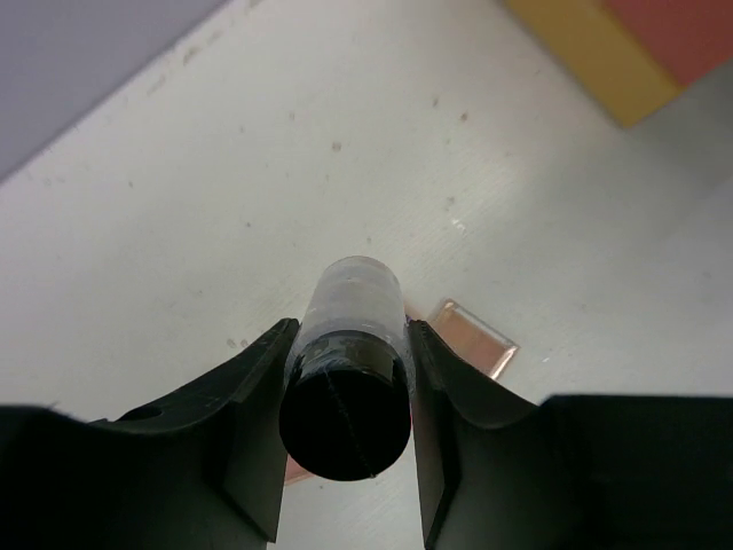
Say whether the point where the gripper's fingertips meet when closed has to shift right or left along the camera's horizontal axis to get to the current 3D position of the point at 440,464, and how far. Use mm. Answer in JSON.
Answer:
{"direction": "right", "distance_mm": 17}

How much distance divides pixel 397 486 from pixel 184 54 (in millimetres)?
422

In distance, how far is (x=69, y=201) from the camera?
1.325ft

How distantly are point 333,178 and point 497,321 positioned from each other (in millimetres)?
189

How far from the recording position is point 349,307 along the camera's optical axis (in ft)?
0.44

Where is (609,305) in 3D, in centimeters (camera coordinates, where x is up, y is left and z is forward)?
(-2.1, -20.3, 37.7)

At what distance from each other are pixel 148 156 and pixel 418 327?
0.37m

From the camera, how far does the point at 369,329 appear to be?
4.72 inches

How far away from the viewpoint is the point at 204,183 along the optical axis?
0.40 metres

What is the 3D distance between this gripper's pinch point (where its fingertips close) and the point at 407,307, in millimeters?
238

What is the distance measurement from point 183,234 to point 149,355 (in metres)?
0.11

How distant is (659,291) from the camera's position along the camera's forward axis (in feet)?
1.23

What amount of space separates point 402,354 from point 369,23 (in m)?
0.38

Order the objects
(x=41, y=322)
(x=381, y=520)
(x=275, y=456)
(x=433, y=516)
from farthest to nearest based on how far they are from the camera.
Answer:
(x=41, y=322), (x=381, y=520), (x=275, y=456), (x=433, y=516)

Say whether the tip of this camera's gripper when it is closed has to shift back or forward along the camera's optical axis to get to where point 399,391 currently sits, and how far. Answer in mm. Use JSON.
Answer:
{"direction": "back", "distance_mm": 50}

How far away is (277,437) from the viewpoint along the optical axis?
0.363ft

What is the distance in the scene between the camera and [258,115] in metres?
0.40

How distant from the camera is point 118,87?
380mm

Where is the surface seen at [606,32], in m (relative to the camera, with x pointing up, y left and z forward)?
(0.166, -0.158, 0.295)

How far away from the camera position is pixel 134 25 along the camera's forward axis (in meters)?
0.34

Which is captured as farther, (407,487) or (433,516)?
(407,487)

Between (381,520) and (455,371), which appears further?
(381,520)

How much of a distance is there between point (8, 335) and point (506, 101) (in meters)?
0.49

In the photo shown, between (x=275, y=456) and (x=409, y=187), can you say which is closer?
(x=275, y=456)

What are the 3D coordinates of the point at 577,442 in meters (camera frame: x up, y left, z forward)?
(-0.012, -0.015, 0.033)

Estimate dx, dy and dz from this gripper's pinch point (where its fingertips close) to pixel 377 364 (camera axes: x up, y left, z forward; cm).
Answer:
(-0.3, -0.8, -4.7)

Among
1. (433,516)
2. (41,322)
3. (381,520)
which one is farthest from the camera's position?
(41,322)
